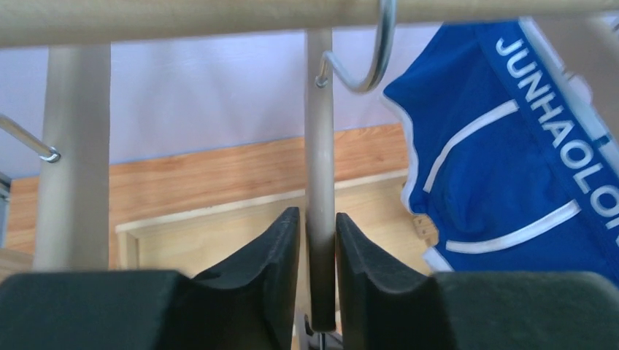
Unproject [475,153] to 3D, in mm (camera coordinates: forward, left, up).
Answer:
(291, -149, 23)

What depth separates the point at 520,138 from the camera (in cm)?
25.7

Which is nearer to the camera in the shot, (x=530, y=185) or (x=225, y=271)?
(x=225, y=271)

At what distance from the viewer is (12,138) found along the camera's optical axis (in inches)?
18.89

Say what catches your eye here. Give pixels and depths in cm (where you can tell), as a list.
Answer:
- hanger hook (384,51)
- blue brief (504,168): 26.7 cm

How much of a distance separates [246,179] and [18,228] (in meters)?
0.388

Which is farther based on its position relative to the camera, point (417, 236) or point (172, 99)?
point (417, 236)

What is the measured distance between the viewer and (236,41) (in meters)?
0.431

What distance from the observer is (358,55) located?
521 mm

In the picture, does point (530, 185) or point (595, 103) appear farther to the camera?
point (530, 185)

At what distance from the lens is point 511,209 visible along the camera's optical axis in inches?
10.28

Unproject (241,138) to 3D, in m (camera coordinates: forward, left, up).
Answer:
(0.645, 0.150, 0.082)

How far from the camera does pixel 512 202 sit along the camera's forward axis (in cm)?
26.0

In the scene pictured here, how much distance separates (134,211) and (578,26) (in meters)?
0.641

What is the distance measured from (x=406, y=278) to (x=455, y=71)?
0.908 feet

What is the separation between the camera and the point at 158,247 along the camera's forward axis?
0.545m

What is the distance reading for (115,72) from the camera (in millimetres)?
423

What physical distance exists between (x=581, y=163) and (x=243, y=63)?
420 millimetres
